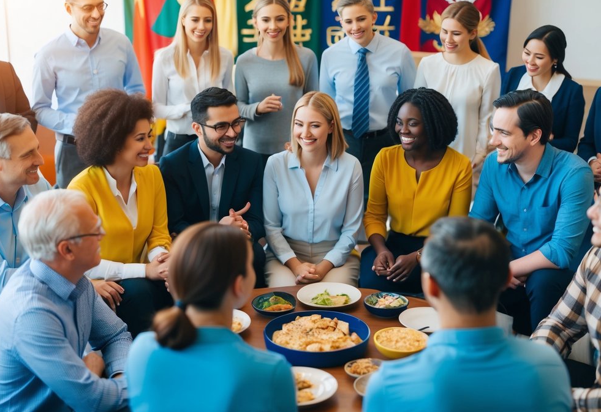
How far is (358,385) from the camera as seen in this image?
78.2 inches

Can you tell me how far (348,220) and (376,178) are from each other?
0.28 meters

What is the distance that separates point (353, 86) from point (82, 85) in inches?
65.1

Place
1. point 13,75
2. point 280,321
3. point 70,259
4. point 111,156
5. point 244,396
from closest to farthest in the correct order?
point 244,396
point 70,259
point 280,321
point 111,156
point 13,75

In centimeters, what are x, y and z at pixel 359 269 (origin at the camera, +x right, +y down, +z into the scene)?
(31, 33, 345)

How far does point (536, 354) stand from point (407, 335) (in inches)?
33.1

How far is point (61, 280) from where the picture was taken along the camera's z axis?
6.74 ft

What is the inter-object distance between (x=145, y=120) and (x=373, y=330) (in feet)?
4.82

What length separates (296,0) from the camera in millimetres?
5364

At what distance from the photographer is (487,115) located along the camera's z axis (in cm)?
409

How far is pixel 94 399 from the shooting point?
198 centimetres

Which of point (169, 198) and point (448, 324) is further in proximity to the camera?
point (169, 198)

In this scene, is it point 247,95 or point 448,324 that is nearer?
point 448,324

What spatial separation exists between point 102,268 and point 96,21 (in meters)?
1.73

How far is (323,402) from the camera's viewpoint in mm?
1933

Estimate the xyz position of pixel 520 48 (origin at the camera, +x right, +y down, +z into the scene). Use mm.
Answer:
(1805, -1296, 5422)

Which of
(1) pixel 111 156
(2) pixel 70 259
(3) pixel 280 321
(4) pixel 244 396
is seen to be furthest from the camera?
(1) pixel 111 156

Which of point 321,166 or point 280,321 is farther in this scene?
point 321,166

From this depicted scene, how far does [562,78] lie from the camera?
3885 mm

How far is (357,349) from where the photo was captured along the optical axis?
2164mm

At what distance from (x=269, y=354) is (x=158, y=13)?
4.43 metres

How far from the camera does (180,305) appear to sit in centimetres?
158

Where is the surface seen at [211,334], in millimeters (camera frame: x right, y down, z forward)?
(-203, 292, 1499)
